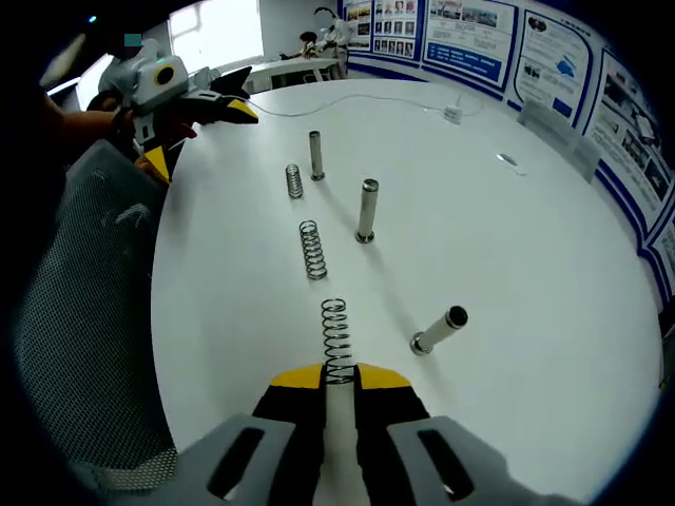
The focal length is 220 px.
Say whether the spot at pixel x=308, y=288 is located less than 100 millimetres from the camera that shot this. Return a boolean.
false

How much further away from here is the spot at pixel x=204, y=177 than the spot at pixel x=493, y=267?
about 87 millimetres

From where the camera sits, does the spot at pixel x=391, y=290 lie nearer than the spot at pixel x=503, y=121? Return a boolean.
true

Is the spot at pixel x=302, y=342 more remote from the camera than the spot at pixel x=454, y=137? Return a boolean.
false

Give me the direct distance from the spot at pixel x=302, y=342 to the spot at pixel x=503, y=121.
about 907 millimetres

